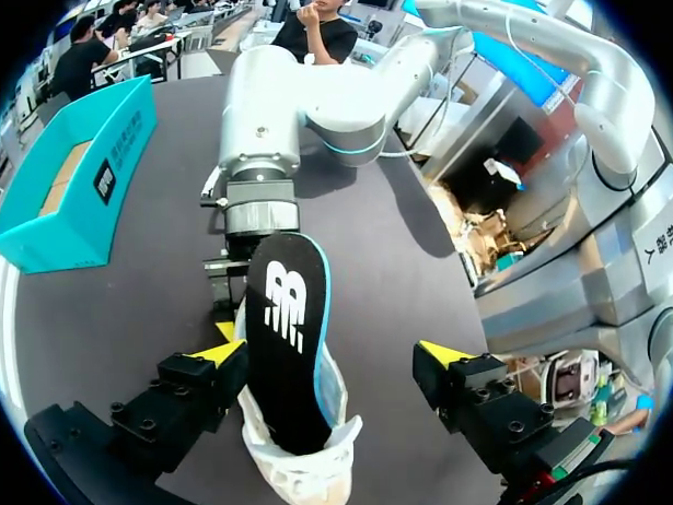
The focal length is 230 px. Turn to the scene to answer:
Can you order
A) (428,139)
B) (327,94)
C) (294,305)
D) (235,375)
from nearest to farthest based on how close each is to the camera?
(235,375)
(294,305)
(327,94)
(428,139)

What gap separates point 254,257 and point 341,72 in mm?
242

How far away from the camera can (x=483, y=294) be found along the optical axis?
0.734 meters

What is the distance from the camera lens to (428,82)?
306 mm

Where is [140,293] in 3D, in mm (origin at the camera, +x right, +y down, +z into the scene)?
(-265, 54, 226)

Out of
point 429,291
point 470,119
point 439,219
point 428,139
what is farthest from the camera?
point 428,139

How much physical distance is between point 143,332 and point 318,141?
1.585 feet

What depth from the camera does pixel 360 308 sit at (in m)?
0.325

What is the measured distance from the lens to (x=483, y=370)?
0.201ft

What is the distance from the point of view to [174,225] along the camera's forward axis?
0.285m

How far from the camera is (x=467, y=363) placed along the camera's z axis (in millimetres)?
70

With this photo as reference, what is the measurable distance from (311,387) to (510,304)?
707 mm

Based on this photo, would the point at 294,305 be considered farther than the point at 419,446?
No

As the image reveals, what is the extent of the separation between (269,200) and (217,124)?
0.399 metres

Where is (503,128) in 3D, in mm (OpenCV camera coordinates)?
(1232, -920, 1186)

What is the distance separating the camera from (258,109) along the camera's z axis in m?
0.203

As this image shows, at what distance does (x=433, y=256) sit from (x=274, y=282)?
355 mm

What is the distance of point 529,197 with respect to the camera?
1.556m

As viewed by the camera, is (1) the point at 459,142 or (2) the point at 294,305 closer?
(2) the point at 294,305

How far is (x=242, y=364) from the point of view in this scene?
0.323ft

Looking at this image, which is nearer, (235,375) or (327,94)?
(235,375)

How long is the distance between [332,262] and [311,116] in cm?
20.7

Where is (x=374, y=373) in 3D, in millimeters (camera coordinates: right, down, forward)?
(53, 167, 286)
